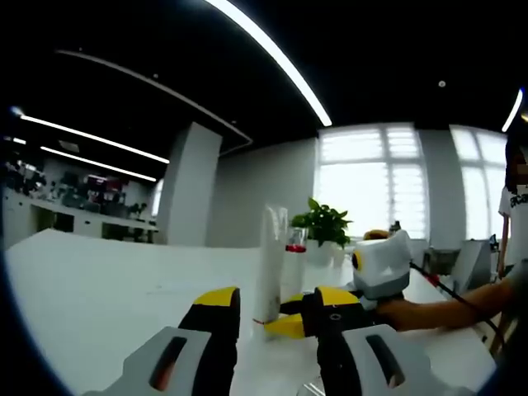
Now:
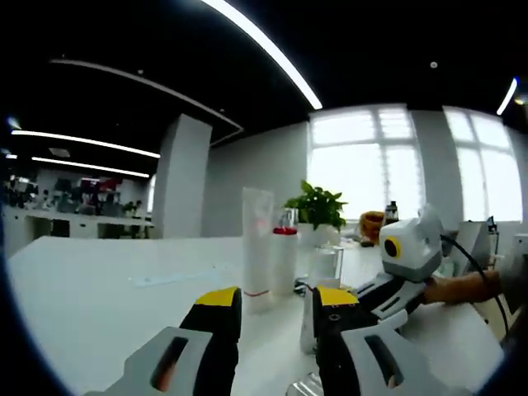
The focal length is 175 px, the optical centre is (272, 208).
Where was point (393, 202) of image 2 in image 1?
[397, 222]
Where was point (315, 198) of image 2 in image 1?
[321, 215]
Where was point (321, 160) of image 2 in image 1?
[328, 177]
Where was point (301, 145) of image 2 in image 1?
[309, 161]
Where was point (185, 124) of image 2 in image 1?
[195, 133]
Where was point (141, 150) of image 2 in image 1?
[150, 154]
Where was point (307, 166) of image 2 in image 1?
[314, 182]
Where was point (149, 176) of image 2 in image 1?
[156, 180]
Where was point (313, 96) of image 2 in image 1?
[322, 112]
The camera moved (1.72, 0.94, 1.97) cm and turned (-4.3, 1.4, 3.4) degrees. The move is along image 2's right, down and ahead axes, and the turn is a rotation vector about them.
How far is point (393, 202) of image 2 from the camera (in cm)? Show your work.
Match in image 1: (397, 222)
Lens distortion: too large to triangulate
Depth ~ 70.3 cm
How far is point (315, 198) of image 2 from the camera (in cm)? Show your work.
Match in image 1: (321, 215)
Lens distortion: small
With the camera's turn undone = (321, 215) rotated by (4.3, -1.4, -3.4) degrees = (316, 199)
Parallax in x = 316 - 315 = 1 px, too small to triangulate
Depth ~ 95.8 cm
